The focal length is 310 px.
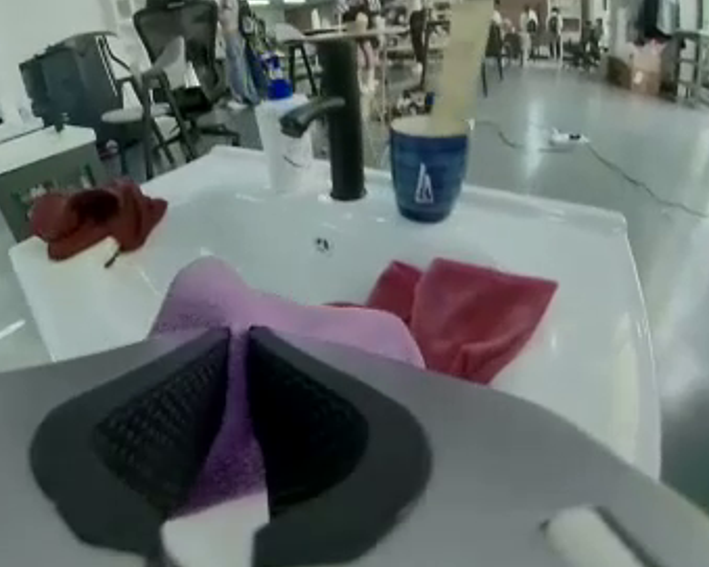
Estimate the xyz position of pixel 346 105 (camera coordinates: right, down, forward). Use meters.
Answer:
(0.001, -0.182, 0.301)

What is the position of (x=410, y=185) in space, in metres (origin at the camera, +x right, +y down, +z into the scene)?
(0.058, -0.091, 0.307)

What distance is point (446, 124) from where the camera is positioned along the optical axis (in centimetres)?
29.8

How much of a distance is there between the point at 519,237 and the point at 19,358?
164.9cm

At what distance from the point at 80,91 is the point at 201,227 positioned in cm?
250.1

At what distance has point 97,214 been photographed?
0.997 ft

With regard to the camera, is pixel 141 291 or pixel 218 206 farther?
pixel 218 206

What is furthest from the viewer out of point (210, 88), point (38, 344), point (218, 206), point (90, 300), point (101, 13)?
point (101, 13)

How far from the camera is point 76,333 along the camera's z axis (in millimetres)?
225

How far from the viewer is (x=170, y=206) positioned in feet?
1.259

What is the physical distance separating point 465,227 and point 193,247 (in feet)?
0.988

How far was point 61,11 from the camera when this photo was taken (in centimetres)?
136.8

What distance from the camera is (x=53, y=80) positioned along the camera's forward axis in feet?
4.427

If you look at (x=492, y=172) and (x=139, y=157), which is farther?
(x=139, y=157)

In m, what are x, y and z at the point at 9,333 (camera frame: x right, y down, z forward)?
(-1.496, 0.391, 0.947)

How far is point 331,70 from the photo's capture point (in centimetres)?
27.5

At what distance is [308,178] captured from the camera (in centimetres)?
39.8

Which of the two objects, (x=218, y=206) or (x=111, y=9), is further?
(x=111, y=9)

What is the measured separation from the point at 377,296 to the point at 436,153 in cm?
14.2

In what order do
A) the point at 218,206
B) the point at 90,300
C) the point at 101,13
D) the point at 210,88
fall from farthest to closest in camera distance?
the point at 101,13, the point at 210,88, the point at 218,206, the point at 90,300

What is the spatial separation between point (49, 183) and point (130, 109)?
0.822 metres

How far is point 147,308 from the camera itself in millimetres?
271

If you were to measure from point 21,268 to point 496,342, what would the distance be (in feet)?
1.594
